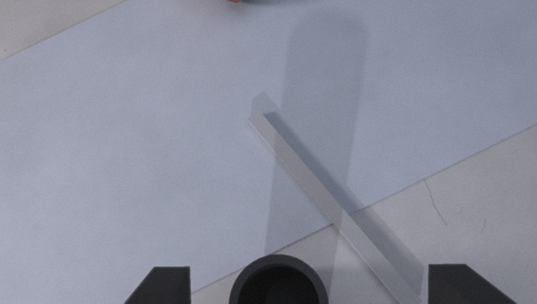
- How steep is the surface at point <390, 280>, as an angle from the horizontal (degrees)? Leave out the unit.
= 0
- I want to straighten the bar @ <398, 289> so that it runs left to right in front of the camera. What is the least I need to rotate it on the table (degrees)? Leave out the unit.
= 53
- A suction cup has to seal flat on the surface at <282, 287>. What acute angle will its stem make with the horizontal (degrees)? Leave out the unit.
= 90
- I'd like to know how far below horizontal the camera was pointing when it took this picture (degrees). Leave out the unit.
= 69
